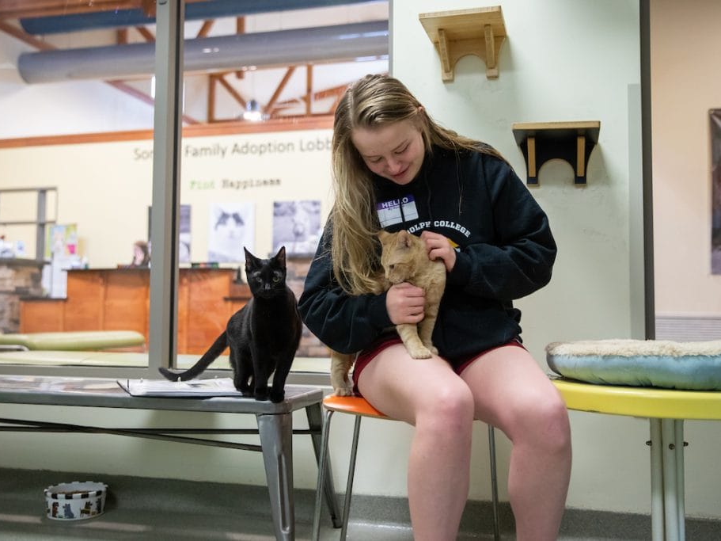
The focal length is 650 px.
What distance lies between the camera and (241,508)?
217cm

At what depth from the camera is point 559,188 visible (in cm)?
196

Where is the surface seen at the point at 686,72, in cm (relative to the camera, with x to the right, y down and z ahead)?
(210, -127, 412)

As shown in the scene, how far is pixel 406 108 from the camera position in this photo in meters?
1.29

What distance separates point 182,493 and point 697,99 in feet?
12.5

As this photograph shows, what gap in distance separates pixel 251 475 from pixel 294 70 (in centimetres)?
351

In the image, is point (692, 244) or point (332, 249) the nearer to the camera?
point (332, 249)

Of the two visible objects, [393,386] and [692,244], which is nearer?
[393,386]

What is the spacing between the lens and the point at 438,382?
44.2 inches

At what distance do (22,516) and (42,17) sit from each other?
3057mm

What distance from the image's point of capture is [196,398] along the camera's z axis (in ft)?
5.53

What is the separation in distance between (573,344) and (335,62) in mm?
3357

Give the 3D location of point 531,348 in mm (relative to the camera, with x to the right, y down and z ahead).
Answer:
(523, 237, 1966)

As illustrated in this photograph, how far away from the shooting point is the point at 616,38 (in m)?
1.94

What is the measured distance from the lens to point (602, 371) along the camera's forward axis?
1127 mm

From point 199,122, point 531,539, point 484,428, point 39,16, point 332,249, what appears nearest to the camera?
point 531,539

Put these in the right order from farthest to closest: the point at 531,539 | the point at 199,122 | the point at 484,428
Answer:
the point at 199,122, the point at 484,428, the point at 531,539

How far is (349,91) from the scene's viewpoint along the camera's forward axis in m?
1.35

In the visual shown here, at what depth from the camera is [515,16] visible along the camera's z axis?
2.01 m

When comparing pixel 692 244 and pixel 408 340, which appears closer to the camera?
pixel 408 340

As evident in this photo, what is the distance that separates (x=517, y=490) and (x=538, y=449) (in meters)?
0.08

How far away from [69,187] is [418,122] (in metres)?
5.29

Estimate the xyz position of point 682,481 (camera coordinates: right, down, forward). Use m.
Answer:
(0.54, 0.36, 1.08)
